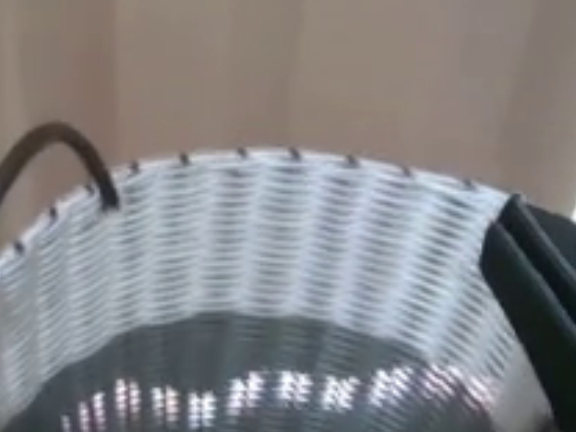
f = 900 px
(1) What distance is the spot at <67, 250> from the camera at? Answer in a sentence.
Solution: The camera sees the spot at <67, 250> at a depth of 53.8 cm.
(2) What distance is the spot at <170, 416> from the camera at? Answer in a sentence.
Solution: The camera sees the spot at <170, 416> at a depth of 72.2 cm.
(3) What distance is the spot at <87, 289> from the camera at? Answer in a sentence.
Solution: The camera sees the spot at <87, 289> at a depth of 58.1 cm.
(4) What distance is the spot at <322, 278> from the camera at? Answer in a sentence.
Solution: The camera sees the spot at <322, 278> at a depth of 68.7 cm.
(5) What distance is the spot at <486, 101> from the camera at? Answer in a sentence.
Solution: The camera sees the spot at <486, 101> at a depth of 93.4 cm.
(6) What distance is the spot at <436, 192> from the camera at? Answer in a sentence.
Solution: The camera sees the spot at <436, 192> at a depth of 65.4 cm.
